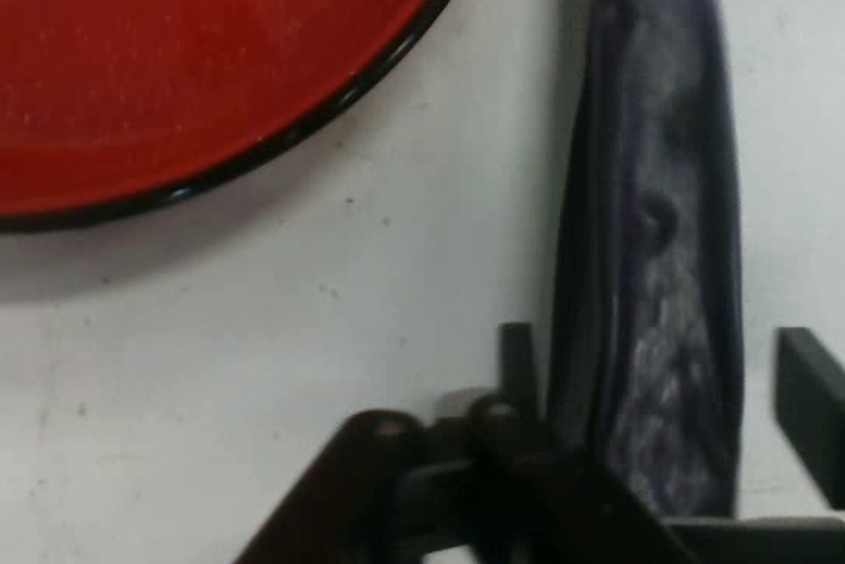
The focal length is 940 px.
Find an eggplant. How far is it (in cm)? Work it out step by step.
Location: (663, 142)
Opposite edges: (568, 178), (738, 186)
Span in pixels = sqrt((738 - 568)^2 + (186 - 178)^2) = 170 px
Real span: about 4.1 cm
Distance from the camera = focal length * real span / span in pixels = 940 * 4.1 / 170 = 22.7 cm
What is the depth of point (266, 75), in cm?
24.9
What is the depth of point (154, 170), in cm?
21.8
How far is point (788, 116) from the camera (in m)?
0.24
